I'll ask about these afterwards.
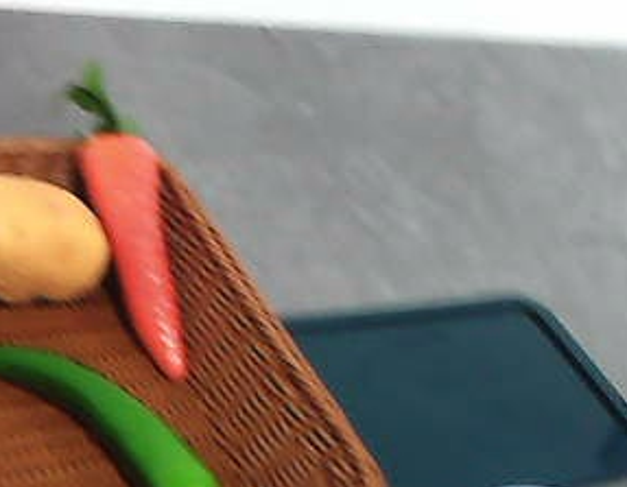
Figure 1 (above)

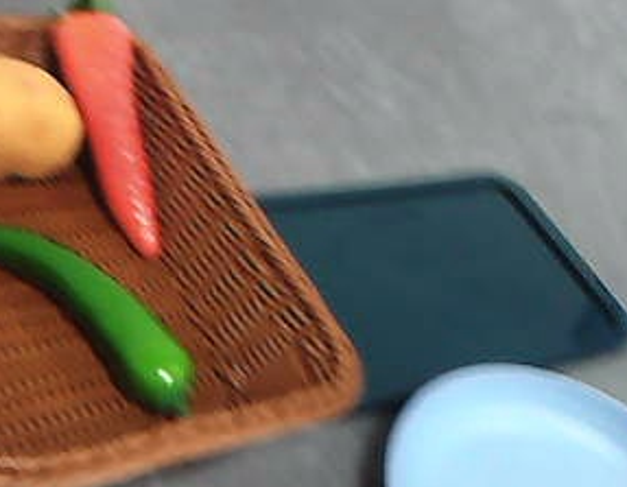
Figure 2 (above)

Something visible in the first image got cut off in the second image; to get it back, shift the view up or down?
up
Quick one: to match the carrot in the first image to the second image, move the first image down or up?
up
